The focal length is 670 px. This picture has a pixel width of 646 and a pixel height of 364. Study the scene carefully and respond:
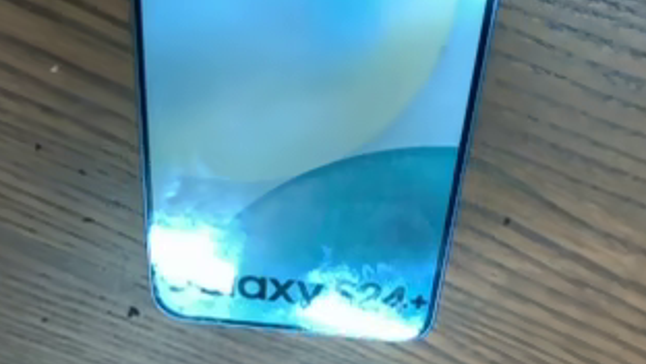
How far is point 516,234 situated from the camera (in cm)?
17.2

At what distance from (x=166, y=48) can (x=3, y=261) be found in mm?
82

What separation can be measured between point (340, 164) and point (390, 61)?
0.026 meters

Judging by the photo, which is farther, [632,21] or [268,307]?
[268,307]

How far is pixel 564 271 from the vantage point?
0.575 feet

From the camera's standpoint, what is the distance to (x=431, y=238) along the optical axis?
16.3cm

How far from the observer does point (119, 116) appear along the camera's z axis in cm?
16.5

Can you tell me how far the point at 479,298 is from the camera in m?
0.181

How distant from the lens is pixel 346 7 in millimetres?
142

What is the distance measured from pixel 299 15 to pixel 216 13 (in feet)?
0.056

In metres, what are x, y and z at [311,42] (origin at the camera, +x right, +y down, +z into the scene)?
(-0.002, -0.029, 0.145)

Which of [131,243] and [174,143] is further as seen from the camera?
[131,243]

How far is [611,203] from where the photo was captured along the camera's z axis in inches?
6.54

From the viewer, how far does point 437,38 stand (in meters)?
0.143

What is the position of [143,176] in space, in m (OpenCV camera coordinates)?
(-0.042, -0.001, 0.163)

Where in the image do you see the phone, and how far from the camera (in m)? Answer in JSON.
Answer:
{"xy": [311, 85], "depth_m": 0.150}

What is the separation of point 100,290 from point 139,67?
0.227ft
